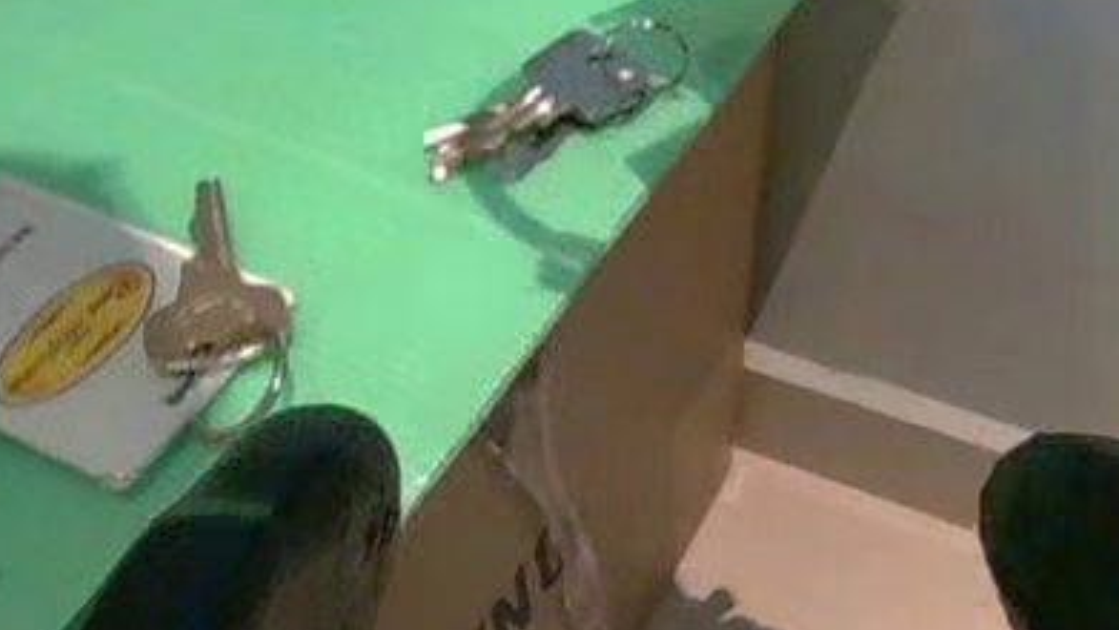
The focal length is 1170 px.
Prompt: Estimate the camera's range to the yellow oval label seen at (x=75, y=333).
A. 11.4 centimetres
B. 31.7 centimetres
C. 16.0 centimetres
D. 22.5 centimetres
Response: D.

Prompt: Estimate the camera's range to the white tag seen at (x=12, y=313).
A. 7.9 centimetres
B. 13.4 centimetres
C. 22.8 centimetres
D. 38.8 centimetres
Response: C.

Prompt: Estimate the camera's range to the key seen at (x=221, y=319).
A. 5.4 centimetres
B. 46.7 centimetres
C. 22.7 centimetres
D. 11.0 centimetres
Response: C.

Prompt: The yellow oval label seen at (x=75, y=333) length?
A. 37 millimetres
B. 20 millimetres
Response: A.

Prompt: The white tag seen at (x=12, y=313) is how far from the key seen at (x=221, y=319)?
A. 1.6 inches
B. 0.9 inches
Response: A.

